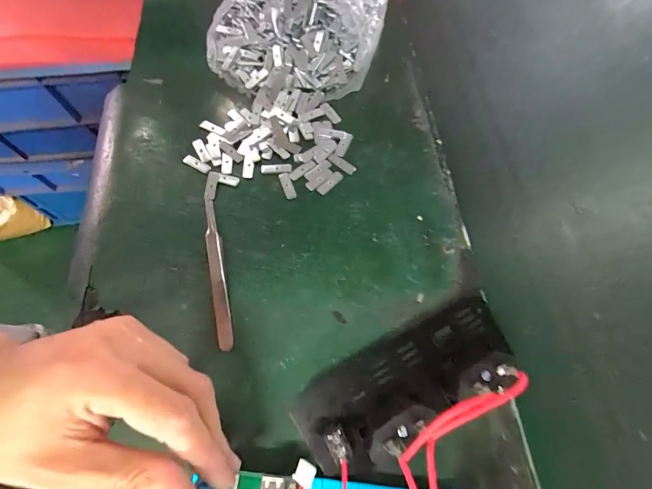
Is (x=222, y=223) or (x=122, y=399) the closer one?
(x=122, y=399)

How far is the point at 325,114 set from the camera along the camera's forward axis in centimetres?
30.8

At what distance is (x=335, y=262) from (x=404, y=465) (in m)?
0.135

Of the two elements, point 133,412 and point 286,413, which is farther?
point 286,413

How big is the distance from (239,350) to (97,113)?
595 mm

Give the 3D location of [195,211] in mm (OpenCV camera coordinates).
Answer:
(-108, -27, 280)

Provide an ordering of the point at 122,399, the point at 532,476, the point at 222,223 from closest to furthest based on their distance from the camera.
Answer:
the point at 122,399
the point at 532,476
the point at 222,223

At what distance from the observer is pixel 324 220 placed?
10.66 inches

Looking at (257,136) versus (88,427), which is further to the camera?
(257,136)

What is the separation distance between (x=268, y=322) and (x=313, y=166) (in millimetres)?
134

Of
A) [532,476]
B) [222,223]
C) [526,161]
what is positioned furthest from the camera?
[526,161]

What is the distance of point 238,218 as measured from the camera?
271mm

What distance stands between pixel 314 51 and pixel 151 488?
341mm

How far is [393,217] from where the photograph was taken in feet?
0.890

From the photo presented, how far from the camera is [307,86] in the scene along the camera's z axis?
12.41 inches

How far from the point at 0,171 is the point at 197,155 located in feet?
2.454

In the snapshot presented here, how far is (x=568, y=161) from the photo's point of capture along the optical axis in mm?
680

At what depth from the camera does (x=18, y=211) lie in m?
0.968

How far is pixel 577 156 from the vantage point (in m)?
0.667

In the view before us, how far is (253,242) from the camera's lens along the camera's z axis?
0.860ft

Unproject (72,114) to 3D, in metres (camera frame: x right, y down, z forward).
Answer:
(-0.450, -0.232, 0.606)

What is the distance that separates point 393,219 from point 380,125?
0.304ft

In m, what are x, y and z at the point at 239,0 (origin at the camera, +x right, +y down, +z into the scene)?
(-0.085, -0.240, 0.335)
